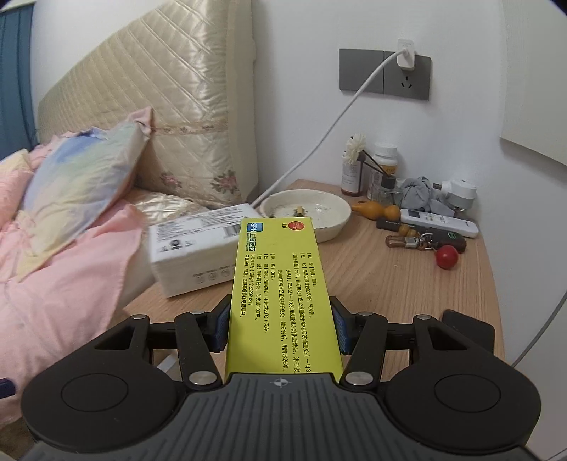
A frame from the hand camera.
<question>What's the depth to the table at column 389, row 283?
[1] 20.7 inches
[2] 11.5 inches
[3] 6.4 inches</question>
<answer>2</answer>
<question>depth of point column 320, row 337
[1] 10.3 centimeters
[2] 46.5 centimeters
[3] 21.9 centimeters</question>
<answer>1</answer>
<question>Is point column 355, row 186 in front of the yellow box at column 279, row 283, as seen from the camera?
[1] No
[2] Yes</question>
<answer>1</answer>
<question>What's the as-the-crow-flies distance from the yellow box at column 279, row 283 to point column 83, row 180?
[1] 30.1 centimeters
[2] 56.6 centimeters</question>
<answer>2</answer>
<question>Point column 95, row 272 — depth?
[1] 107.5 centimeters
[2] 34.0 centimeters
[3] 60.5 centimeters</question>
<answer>2</answer>
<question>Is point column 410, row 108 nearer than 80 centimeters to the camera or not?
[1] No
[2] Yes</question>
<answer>2</answer>
